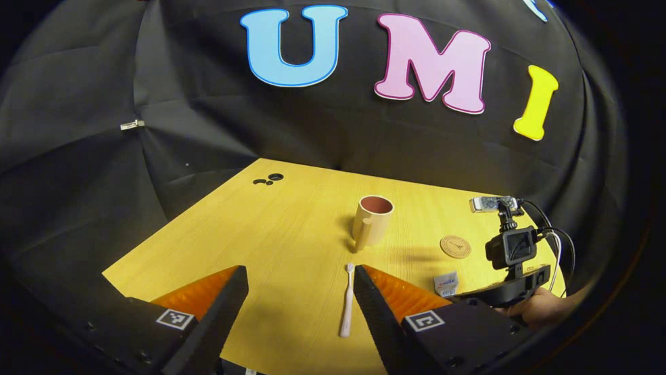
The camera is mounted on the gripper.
Tell which is farther away: the spot at x=294, y=234 or the spot at x=253, y=311.
Answer:
The spot at x=294, y=234
How far away from the viewer does the spot at x=412, y=185 sit?
Answer:
75.2 centimeters
Straight-line distance, the spot at x=342, y=81 to the spot at x=412, y=185?
Answer:
46.6 centimeters
What's farther from the viewpoint: the spot at x=402, y=59 or the spot at x=376, y=121?
Answer:
The spot at x=376, y=121
What's the camera's distance to the spot at x=342, y=81?
Answer:
56.6 centimeters
